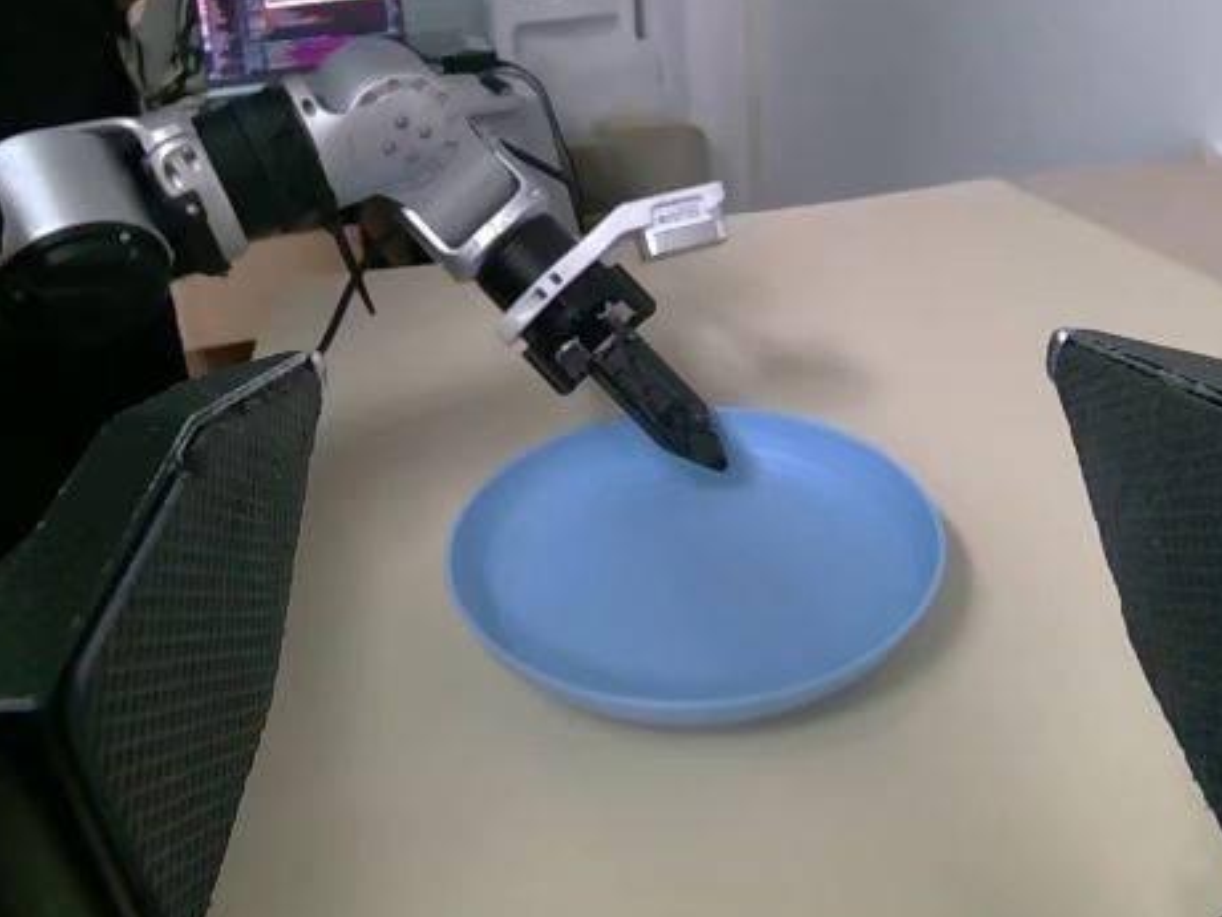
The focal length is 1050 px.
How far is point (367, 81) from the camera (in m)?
0.436
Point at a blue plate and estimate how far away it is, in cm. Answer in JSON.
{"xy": [660, 588], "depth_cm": 39.2}
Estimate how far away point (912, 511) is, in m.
0.405
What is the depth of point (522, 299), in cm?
46.3
